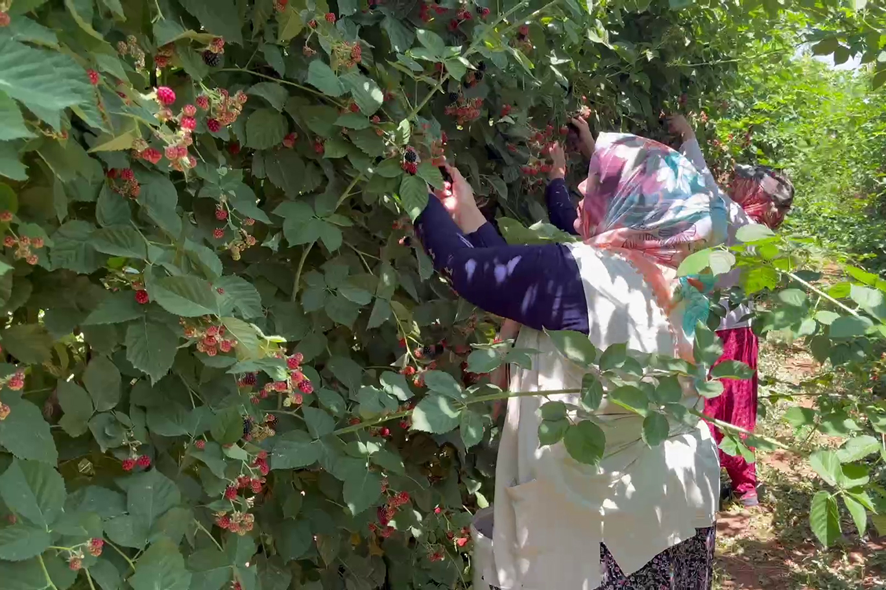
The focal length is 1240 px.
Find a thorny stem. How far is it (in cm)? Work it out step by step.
Position in the image: (556, 392)
Opposite edges: (339, 428), (800, 452)
Size in the image = sqrt((800 - 339)**2 + (452 - 428)**2) = 462 px
True size ~ 95.8 cm
Distance from the camera = focal length * true size / size in the image = 1240 * 95.8 / 462 = 257.1 cm
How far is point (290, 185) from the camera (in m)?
2.704
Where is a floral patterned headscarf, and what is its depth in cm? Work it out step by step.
Position in the image: (652, 218)
Opposite edges: (606, 133), (706, 319)
Size in the image = sqrt((706 - 606)**2 + (319 - 133)**2) = 211 px
True size ~ 48.8 cm
Distance from the camera = focal length * true size / size in the image = 1240 * 48.8 / 211 = 286.8 cm
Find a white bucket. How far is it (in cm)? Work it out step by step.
Position in the image: (483, 550)
Opposite edges: (483, 508), (484, 589)
Size in the image = sqrt((484 - 483)**2 + (589 - 508)**2) = 81 px
True size ~ 19.5 cm
Distance from the camera = focal length * true size / size in the image = 1240 * 19.5 / 81 = 298.5 cm
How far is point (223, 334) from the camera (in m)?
2.241
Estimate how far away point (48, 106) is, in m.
1.783
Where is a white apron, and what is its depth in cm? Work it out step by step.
Position in the image: (581, 493)
Opposite edges: (560, 589), (637, 273)
Size in the image = sqrt((637 - 560)**2 + (589 - 273)**2) = 325 px
True size ~ 76.1 cm
Distance from the camera = focal length * true size / size in the image = 1240 * 76.1 / 325 = 290.4 cm
